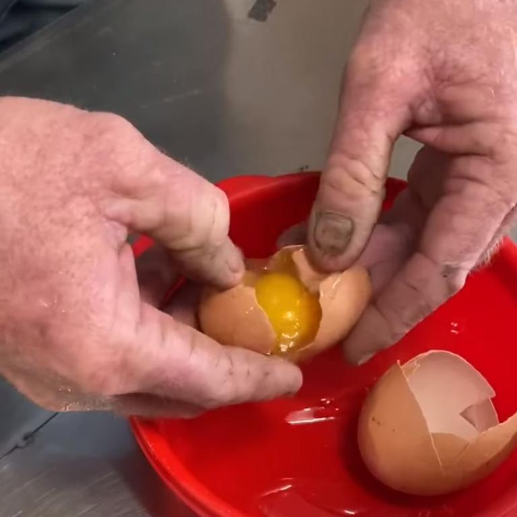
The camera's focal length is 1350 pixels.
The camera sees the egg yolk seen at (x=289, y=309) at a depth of 45 centimeters.
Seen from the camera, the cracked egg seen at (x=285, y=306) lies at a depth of 45 centimeters.
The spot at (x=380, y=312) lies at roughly 45 centimeters from the camera.
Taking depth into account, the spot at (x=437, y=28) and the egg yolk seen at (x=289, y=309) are 11 centimeters apart.
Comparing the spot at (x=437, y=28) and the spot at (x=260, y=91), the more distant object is the spot at (x=260, y=91).
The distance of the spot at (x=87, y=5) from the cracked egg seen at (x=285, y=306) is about 19 centimeters.
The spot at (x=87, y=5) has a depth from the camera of 58 centimeters.
